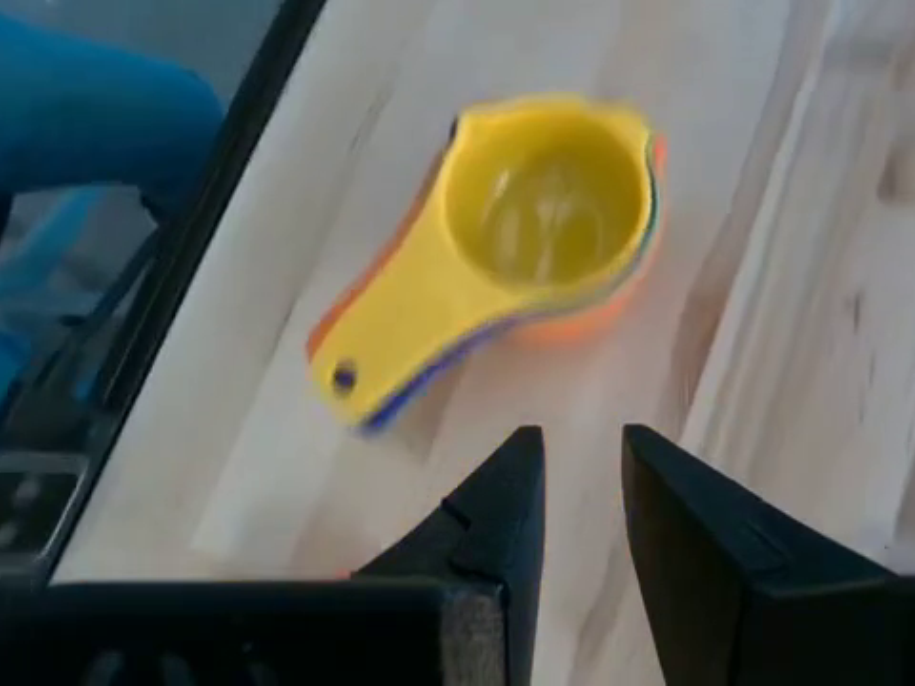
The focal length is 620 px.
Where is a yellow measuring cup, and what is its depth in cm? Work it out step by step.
Location: (521, 248)
Endpoints: (413, 396), (613, 105)
Size in pixels = √((613 − 413)² + (396 − 105)²) = 353 px
Physical size ≈ 12.1 cm
Distance from the camera = focal length × physical size / size in pixels = 620 × 12.1 / 353 = 21.3 cm
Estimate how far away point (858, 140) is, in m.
0.268
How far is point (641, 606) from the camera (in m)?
0.240
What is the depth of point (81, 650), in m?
0.035
